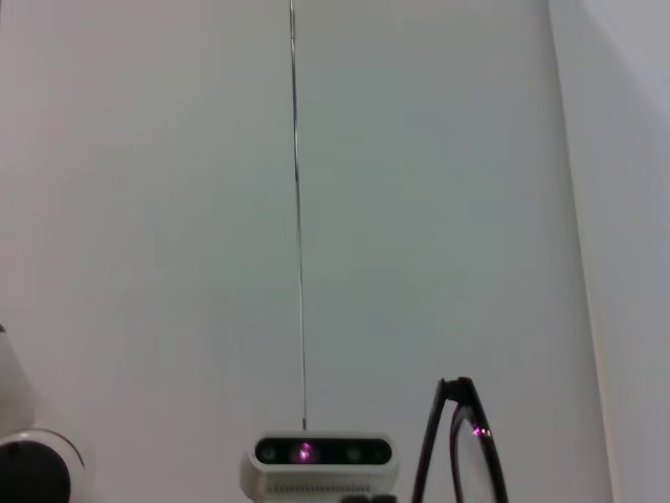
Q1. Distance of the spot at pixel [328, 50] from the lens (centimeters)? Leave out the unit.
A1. 79.9

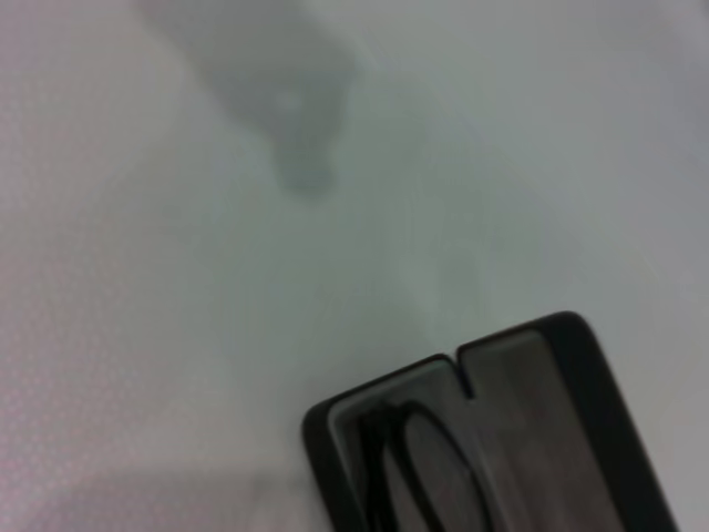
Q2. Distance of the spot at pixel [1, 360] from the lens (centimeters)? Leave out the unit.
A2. 17.6

